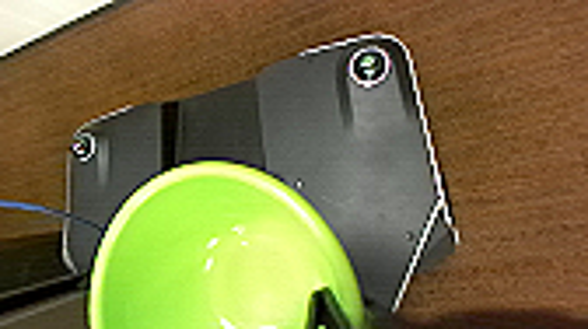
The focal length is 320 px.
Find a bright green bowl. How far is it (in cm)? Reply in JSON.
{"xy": [218, 253], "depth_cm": 17.1}
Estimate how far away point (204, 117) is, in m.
0.584
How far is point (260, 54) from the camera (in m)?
0.733
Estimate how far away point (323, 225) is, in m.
0.134
